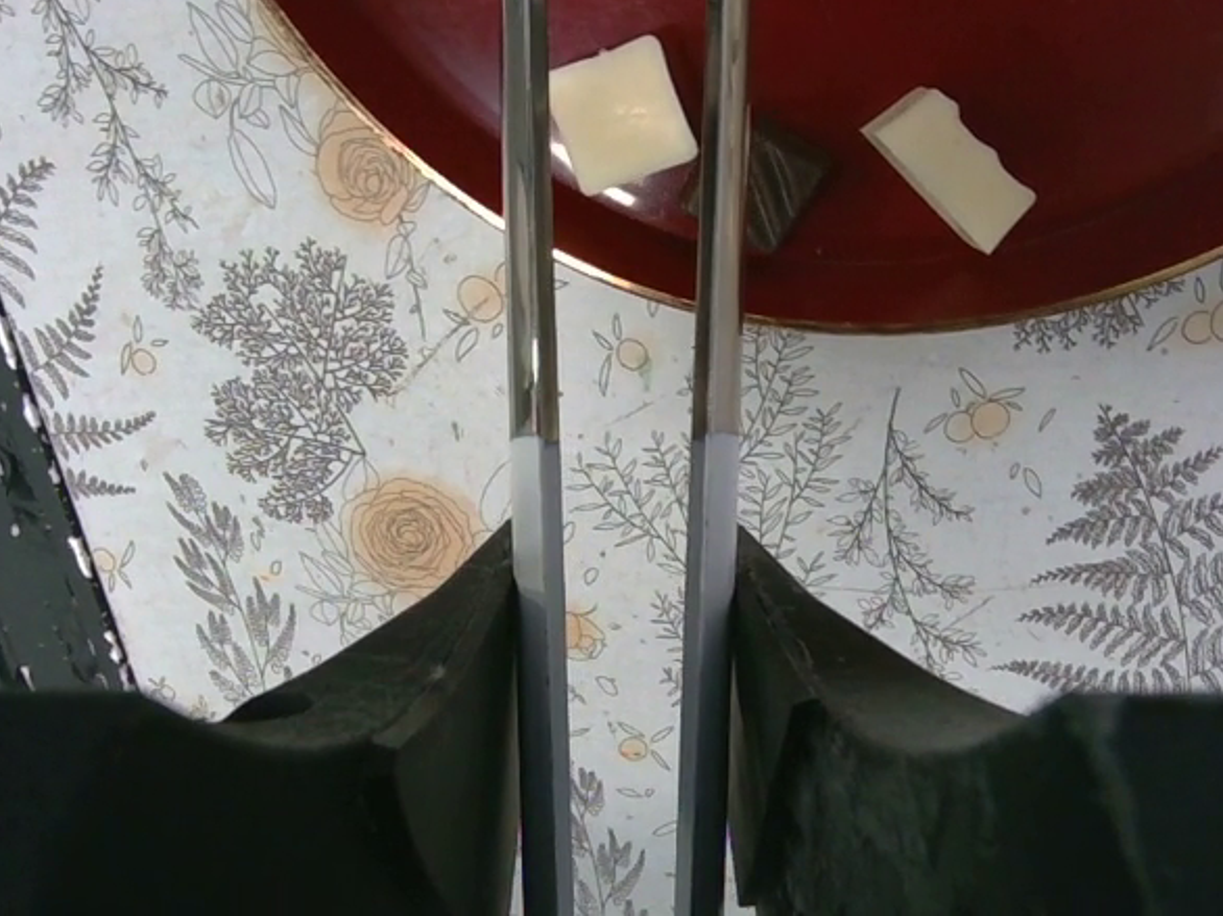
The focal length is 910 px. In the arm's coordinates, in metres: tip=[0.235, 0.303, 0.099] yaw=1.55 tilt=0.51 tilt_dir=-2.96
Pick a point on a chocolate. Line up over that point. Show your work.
Chocolate: pixel (789, 165)
Spot straight below the gripper: (670, 364)
Gap right in the image ≈ 0.027 m
Gap up in the image ≈ 0.053 m
Image right, in the arm's axes = (cos(yaw), sin(yaw)) = (cos(1.55), sin(1.55)) = (0.021, 1.000)
Image up, in the arm's axes = (-sin(yaw), cos(yaw)) = (-1.000, 0.021)
Move = gap right × image right + gap up × image up = 0.027 × (0.021, 1.000) + 0.053 × (-1.000, 0.021) = (-0.052, 0.028) m
Goal = tip + move = (0.235, 0.303) + (-0.052, 0.028) = (0.183, 0.331) m
Length of the move = √((-0.052)² + 0.028²) = 0.059 m
Lined up to begin with (within 0.02 m)? 0.059 ≥ 0.02, so no
